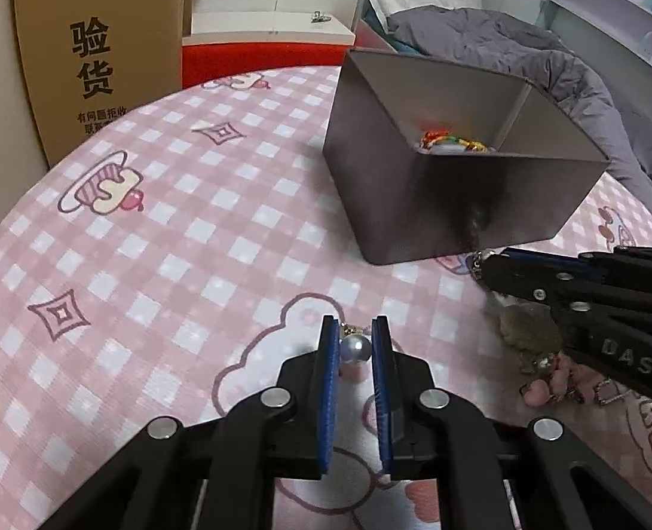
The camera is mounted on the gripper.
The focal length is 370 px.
Compute the depth of the surface at (x=124, y=496) in camera coordinates. Report lengths in centimeters. Digits only.
=> 5.6
The surface at (x=57, y=146) is how far from the camera? Report lengths in centimeters. Digits only.
=> 82.9
whether the surface at (x=185, y=180) is farther from the viewer than the surface at (x=80, y=12)
=> Nope.
how about the surface at (x=499, y=222), is it farther than 7 centimeters from the camera
=> Yep.
How far is the surface at (x=499, y=222) away from the surface at (x=124, y=496)? Report lengths in centimeters. Digits only.
=> 18.7
the depth at the surface at (x=364, y=478)? Report lengths in centimeters. Digits only.
=> 11.6
how far the surface at (x=364, y=478) from the surface at (x=80, y=12)
Report lengths in centimeters. Digits only.
=> 99.6
